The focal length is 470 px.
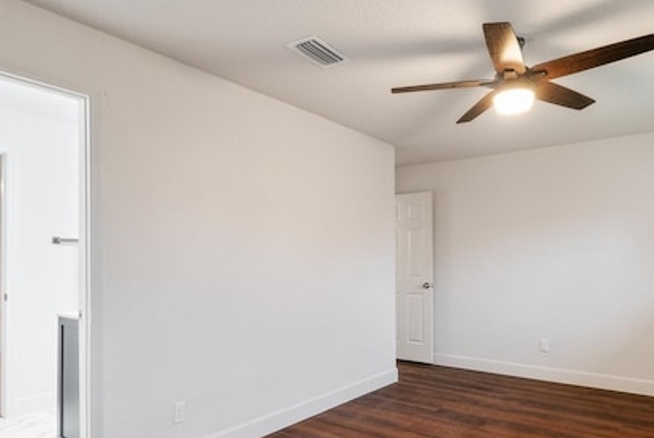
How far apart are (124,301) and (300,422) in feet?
5.75

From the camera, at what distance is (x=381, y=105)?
12.0ft

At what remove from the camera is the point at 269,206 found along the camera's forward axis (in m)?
3.50

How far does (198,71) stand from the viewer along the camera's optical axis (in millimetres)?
3072

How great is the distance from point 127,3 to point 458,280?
4295 millimetres

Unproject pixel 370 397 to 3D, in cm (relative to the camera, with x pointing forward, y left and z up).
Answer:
(418, -41, -166)

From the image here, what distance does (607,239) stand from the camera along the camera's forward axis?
14.5 feet

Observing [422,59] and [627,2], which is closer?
[627,2]

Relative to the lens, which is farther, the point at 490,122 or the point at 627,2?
the point at 490,122

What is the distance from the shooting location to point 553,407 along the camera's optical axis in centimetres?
382

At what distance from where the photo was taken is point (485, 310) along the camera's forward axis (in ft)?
16.9

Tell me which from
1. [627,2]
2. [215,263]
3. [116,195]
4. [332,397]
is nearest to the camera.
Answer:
[627,2]

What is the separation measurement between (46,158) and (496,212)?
446 centimetres

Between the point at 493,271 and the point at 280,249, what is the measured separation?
2.75 m

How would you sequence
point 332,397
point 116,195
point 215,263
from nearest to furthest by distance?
point 116,195
point 215,263
point 332,397

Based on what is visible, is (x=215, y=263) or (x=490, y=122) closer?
(x=215, y=263)

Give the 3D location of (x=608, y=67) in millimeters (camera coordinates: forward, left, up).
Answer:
(2867, -1737, 924)

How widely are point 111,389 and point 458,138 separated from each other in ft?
11.9

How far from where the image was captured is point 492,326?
5.08 meters

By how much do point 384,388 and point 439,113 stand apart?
2.64 m

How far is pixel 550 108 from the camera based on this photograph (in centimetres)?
364

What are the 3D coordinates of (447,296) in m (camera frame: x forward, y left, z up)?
(5.44, -1.45, -0.93)

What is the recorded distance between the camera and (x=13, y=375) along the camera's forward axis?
152 inches
